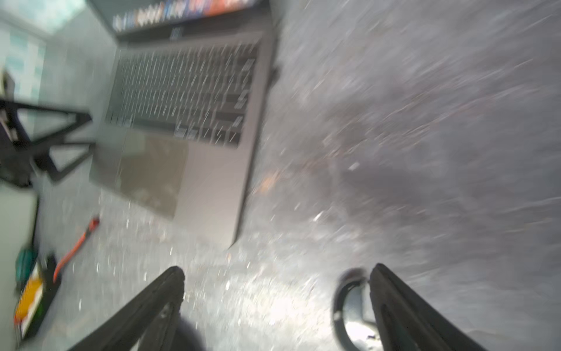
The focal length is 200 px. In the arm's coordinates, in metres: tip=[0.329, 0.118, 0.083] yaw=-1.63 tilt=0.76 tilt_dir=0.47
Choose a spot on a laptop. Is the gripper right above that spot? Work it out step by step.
Laptop: at (180, 126)
Going straight down, the gripper lands at: (316, 251)
Error right in the image ≈ -0.168 m
Error up in the image ≈ 0.126 m
Image right, in the arm's axes = (cos(yaw), sin(yaw)) = (cos(-1.63), sin(-1.63)) = (-0.059, -0.998)
Image up, in the arm's axes = (-sin(yaw), cos(yaw)) = (0.998, -0.059)
Move = error right * image right + error up * image up = -0.168 * (-0.059, -0.998) + 0.126 * (0.998, -0.059) = (0.136, 0.160) m
Target = tip + move = (0.329, 0.118) + (0.136, 0.160) = (0.465, 0.278) m
Length of the move = sqrt(0.136^2 + 0.160^2) = 0.210 m
Lined up (within 0.02 m)? 0.210 >= 0.02, so no
